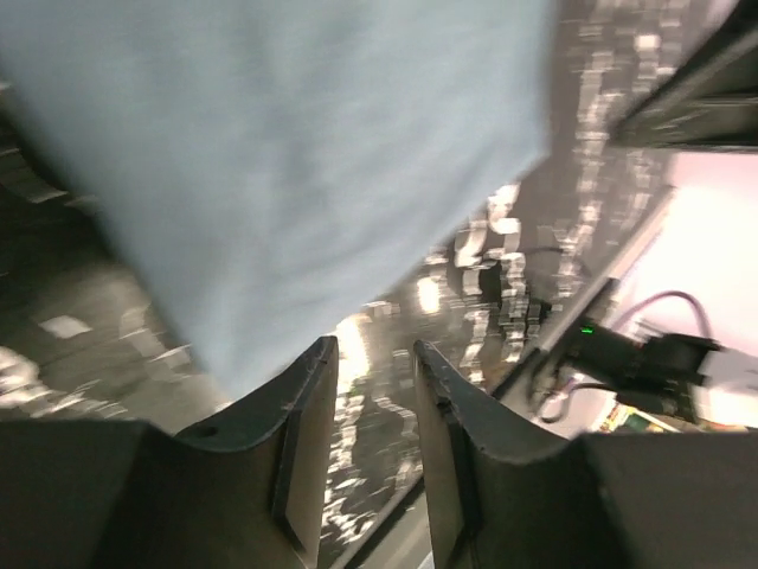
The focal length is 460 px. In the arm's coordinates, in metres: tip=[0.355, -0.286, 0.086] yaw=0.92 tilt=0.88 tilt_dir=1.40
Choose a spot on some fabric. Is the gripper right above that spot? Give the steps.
Fabric: at (275, 154)
Spot straight below the gripper: (253, 279)
Gap right in the image ~ 0.012 m
Gap up in the image ~ 0.050 m
Image right, in the arm's axes = (cos(yaw), sin(yaw)) = (cos(0.92), sin(0.92)) = (0.606, 0.796)
Image up, in the arm's axes = (-sin(yaw), cos(yaw)) = (-0.796, 0.606)
Move = gap right * image right + gap up * image up = 0.012 * (0.606, 0.796) + 0.050 * (-0.796, 0.606) = (-0.033, 0.040) m
Target = tip + move = (0.355, -0.286) + (-0.033, 0.040) = (0.322, -0.246) m
Length of the move = sqrt((-0.033)**2 + 0.040**2) = 0.052 m
Lined up (within 0.02 m)? 0.052 >= 0.02, so no
